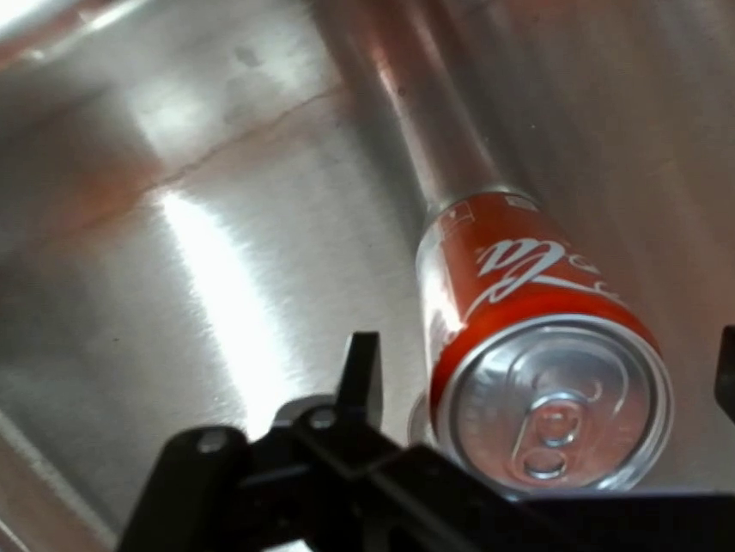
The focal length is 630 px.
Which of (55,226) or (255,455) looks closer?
(255,455)

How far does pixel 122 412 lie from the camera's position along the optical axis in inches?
10.14

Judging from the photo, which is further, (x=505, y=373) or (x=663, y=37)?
(x=663, y=37)

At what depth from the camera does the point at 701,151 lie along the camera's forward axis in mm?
207

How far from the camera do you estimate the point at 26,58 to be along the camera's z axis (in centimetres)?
21.1

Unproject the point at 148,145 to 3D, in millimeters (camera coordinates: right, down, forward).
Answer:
(-72, -43, 219)

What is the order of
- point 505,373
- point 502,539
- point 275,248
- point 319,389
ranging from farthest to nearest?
point 319,389
point 275,248
point 505,373
point 502,539

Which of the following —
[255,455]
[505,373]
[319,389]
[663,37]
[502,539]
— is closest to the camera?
[502,539]

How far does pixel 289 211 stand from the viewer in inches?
8.87

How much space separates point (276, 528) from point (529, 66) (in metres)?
0.159

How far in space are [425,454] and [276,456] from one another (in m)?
0.032

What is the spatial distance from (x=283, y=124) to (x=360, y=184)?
0.032 metres

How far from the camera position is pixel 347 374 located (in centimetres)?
13.5

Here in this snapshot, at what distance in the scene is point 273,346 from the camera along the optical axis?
0.804ft

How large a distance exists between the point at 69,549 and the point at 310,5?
0.227m

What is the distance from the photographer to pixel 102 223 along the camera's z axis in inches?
9.06

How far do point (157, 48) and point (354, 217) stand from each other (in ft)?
0.266

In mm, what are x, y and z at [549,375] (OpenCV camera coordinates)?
(40, 22, 136)

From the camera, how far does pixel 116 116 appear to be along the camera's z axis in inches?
8.52

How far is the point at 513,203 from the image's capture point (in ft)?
0.678

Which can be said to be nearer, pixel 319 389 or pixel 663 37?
pixel 663 37

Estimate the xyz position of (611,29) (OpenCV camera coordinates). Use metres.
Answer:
(0.078, -0.078, 0.196)

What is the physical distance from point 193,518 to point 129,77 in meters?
0.162
